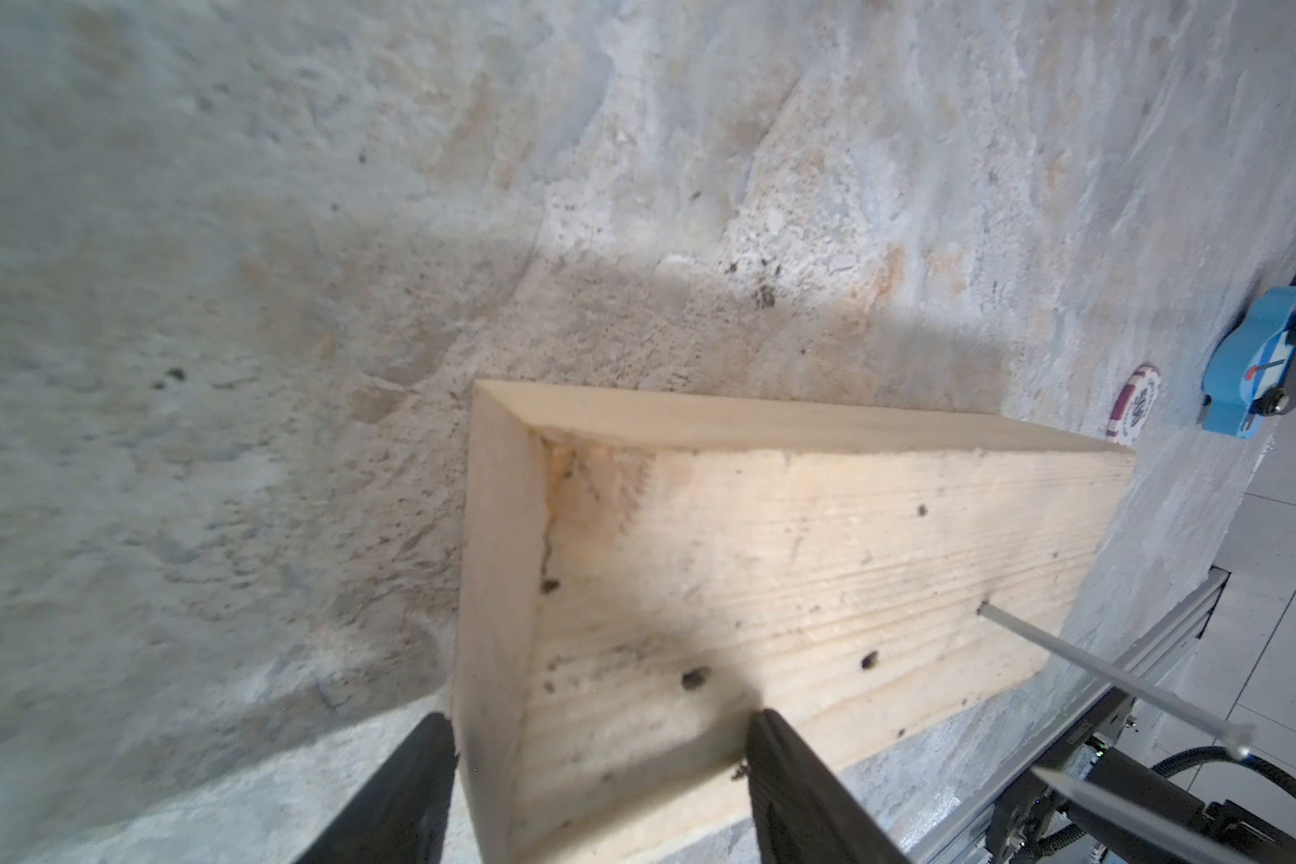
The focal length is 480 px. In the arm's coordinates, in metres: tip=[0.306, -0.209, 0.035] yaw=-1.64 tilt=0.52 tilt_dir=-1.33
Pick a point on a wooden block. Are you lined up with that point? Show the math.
Wooden block: pixel (721, 556)
Spot straight below the gripper: (602, 726)
Gap right in the picture ≈ 0.011 m
Gap up in the picture ≈ 0.041 m
Picture right, in the arm's axes = (cos(yaw), sin(yaw)) = (cos(-1.64), sin(-1.64)) = (-0.069, -0.998)
Picture up, in the arm's axes = (-sin(yaw), cos(yaw)) = (0.998, -0.069)
Move = gap right × picture right + gap up × picture up = 0.011 × (-0.069, -0.998) + 0.041 × (0.998, -0.069) = (0.040, -0.014) m
Goal = tip + move = (0.306, -0.209) + (0.040, -0.014) = (0.346, -0.223) m
Distance to move = √(0.040² + (-0.014)²) = 0.042 m
Lined up (within 0.02 m)? 0.042 ≥ 0.02, so no
